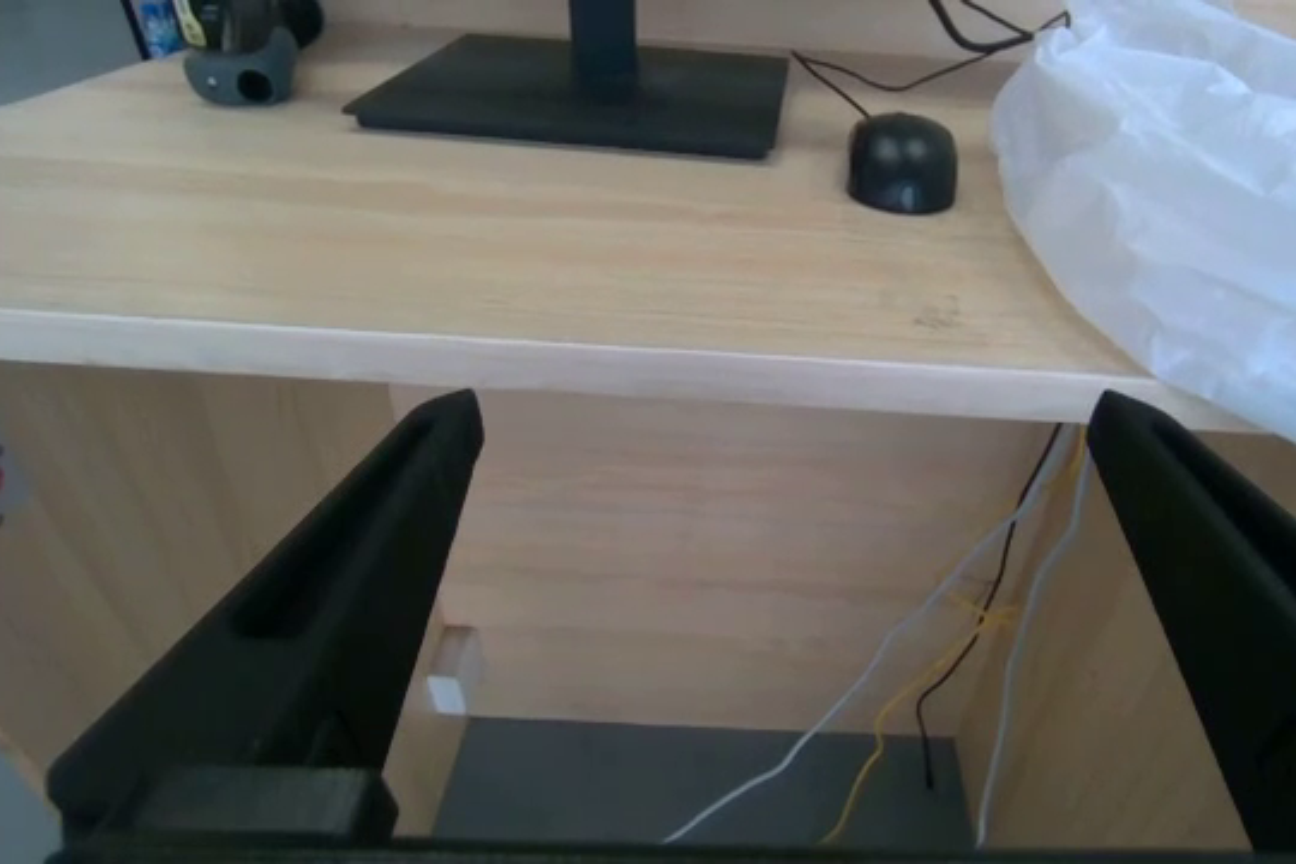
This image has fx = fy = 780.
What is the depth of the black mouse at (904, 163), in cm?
36.8
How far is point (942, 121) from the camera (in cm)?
47.2
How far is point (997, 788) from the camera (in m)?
0.983
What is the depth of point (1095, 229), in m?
0.261
